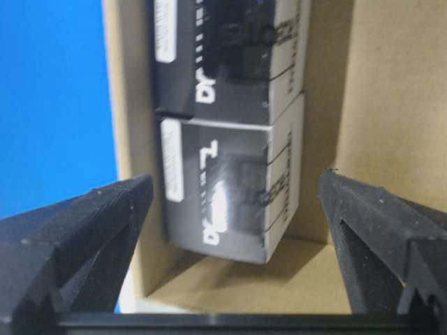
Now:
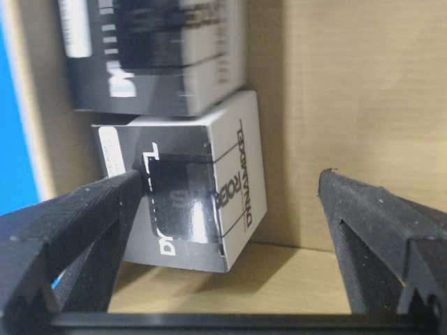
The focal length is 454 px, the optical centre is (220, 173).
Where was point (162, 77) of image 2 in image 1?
[244, 87]
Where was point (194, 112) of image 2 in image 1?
[270, 122]
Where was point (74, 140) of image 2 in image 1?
[151, 136]
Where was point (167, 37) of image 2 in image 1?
[254, 51]
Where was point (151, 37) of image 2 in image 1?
[240, 50]
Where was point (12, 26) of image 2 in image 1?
[113, 30]
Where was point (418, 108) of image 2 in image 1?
out of view
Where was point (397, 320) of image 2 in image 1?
on the gripper
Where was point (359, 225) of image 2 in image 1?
on the gripper
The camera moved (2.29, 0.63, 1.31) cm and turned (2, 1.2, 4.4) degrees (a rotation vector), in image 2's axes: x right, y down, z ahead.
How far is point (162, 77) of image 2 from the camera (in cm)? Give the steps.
Match in image 1: (244, 87)
Lens distortion: small
Without the rotation = (244, 87) rotated by (-2, -1.2, -4.4) degrees = (228, 102)
Disparity in x = 228 − 162 = 66 px
Pixels from centre = 228 − 220 = 8 px
Depth = (focal length × move right − pixels from centre × move ahead) ÷ disparity = (454 × 2.29 − 8 × 1.31) ÷ 66 = (1039.66 − 10.48) ÷ 66 = 1029.18 ÷ 66 = 15.6 cm
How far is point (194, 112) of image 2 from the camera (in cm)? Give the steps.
Match in image 1: (270, 122)
Lens distortion: small
Without the rotation = (270, 122) rotated by (-2, -1.2, -4.4) degrees = (257, 135)
Disparity in x = 257 − 194 = 63 px
Pixels from centre = 257 − 220 = 37 px
Depth = (focal length × move right − pixels from centre × move ahead) ÷ disparity = (454 × 2.29 − 37 × 1.31) ÷ 63 = (1039.66 − 48.47) ÷ 63 = 991.19 ÷ 63 = 15.7 cm
